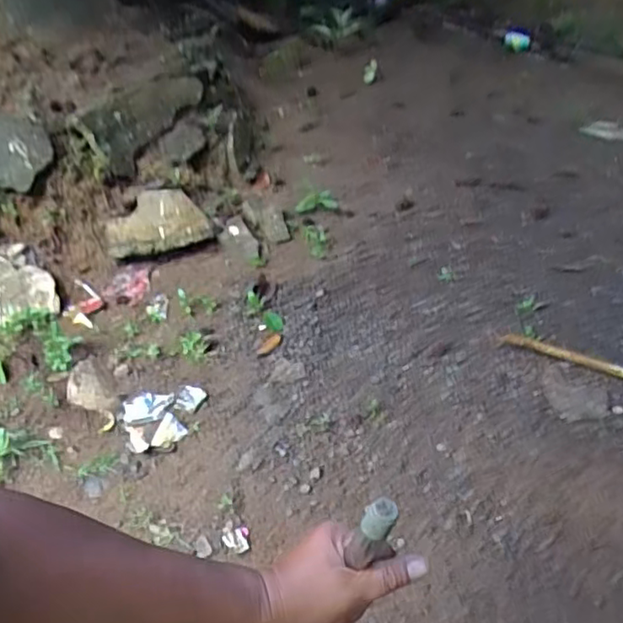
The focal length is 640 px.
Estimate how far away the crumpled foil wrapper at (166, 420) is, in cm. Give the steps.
Opposite edges: (118, 415), (207, 400)
Actual size: about 20.4 cm
Size in pixels = sqrt((207 - 118)^2 + (415 - 400)^2) = 90 px
Distance from the camera = focal length * actual size / size in pixels = 640 * 20.4 / 90 = 145.1 cm
